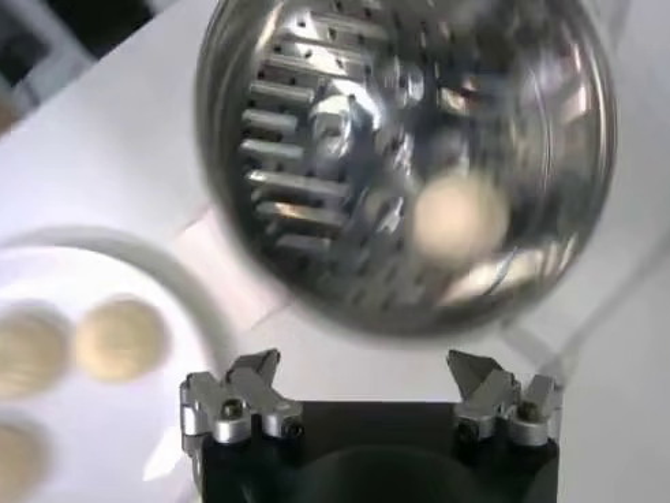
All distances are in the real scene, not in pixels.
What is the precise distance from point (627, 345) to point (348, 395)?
1.195ft

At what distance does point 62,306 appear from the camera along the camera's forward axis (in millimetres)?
455

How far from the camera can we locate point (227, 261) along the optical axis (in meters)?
0.490

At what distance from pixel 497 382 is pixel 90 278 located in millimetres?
422

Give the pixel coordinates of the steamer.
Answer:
(313, 164)

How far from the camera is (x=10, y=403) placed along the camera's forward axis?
1.479ft

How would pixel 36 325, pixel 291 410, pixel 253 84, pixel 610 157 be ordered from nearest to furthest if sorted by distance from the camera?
pixel 291 410 < pixel 610 157 < pixel 253 84 < pixel 36 325

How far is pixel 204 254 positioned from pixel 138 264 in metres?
0.068

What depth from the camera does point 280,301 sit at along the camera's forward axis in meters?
0.498

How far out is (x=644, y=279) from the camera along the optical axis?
0.565 m

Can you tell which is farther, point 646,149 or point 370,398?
point 646,149

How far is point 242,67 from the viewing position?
35.8 cm

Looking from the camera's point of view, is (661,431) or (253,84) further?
(661,431)

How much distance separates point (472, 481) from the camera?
0.122 meters

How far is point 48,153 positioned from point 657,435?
0.796m

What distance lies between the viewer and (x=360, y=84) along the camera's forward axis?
1.236ft

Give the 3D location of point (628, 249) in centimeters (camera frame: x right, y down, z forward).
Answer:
(37.6, -0.3, 56.2)

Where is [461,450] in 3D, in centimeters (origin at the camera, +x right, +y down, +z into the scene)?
(4.1, 6.4, 14.3)
